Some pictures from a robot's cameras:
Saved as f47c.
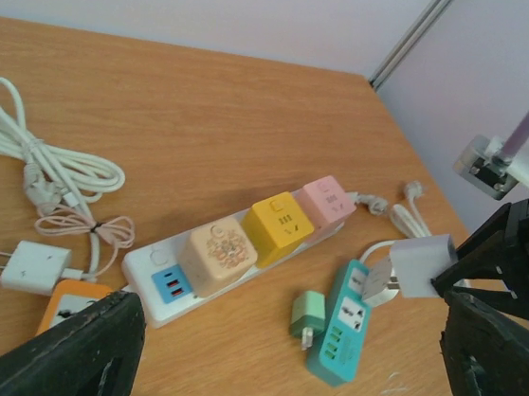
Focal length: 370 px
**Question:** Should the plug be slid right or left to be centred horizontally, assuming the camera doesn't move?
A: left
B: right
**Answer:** B

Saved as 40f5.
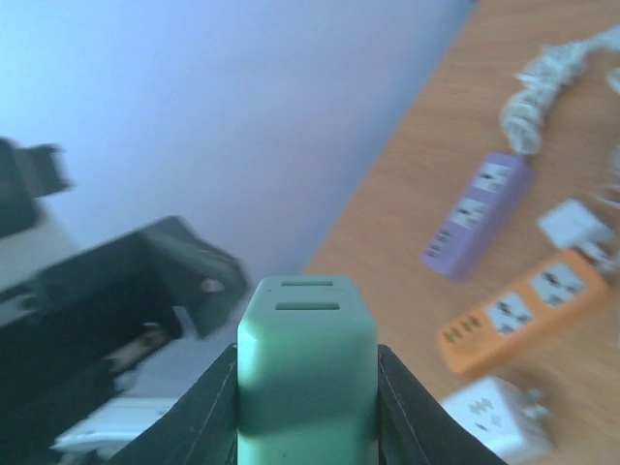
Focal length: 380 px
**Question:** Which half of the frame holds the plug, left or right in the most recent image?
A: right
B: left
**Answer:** A

